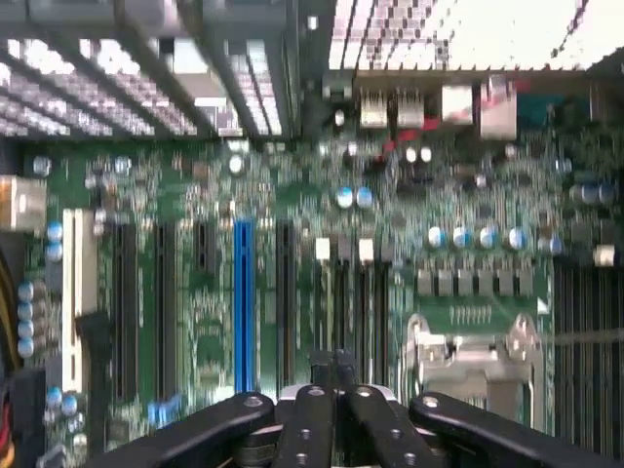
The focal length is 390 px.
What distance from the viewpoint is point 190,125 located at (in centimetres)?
17.6

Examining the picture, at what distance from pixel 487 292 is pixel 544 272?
34 mm

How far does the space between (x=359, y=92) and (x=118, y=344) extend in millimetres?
170

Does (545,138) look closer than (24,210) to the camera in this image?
No

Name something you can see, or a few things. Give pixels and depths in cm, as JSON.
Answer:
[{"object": "motherboard", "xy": [214, 322], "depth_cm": 19.8}]

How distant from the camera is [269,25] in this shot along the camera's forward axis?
0.095 metres

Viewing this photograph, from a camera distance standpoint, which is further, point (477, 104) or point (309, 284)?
point (309, 284)

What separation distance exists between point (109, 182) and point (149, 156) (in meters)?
0.025

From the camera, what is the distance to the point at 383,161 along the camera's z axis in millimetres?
182

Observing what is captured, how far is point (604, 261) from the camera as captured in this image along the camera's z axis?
0.182m

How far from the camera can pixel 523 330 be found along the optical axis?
0.197 metres

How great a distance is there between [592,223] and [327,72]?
0.521 ft

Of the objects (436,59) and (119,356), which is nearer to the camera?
(436,59)

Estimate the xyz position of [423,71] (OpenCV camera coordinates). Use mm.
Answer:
(47, -70, 161)

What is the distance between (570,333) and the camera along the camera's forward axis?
0.197 m

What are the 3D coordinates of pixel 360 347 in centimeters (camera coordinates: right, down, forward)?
(2.5, 5.5, 19.6)

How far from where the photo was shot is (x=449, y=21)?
12.5cm

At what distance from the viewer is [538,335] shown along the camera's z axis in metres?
0.198
